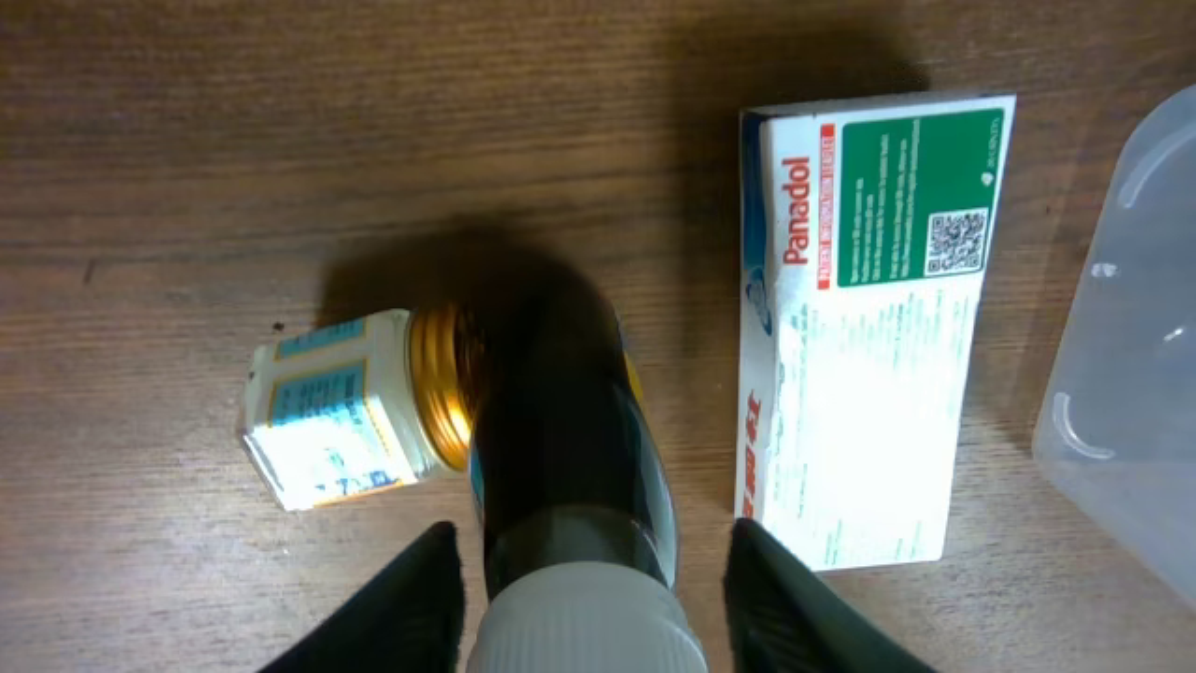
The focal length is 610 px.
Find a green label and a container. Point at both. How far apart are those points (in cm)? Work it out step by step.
Green label: at (920, 159), depth ~ 12.2 cm
Container: at (359, 389), depth ~ 12.5 cm
Offset across the image ~ 12.4 cm
Depth offset = 12.5 - 12.2 = 0.3 cm
Distance = sqrt(offset across the image**2 + depth offset**2) = sqrt(12.4**2 + 0.3**2) = 12.4 cm
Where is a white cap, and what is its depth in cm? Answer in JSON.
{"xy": [587, 617], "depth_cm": 6.9}
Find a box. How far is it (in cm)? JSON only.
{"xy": [869, 174], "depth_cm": 12.2}
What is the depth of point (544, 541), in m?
0.083
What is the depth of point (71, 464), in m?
0.171
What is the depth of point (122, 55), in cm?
13.3
